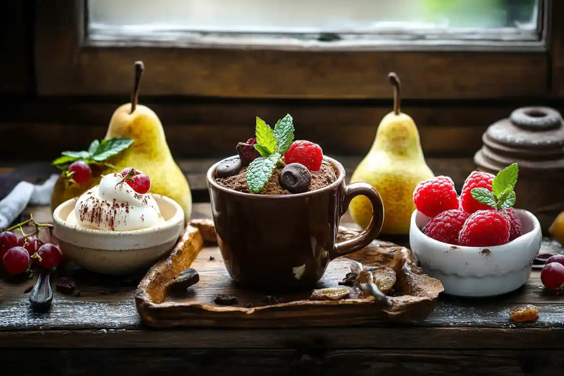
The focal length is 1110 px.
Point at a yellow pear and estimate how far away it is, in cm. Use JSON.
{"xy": [392, 169], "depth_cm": 80.3}
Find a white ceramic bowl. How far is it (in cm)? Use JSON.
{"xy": [118, 242], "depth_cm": 71.8}
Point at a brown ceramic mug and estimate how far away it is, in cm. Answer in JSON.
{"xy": [287, 231], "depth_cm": 69.1}
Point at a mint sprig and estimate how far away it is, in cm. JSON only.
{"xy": [93, 152], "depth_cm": 79.7}
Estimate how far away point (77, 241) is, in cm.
72.1
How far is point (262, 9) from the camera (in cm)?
92.8
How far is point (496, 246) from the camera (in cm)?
69.8
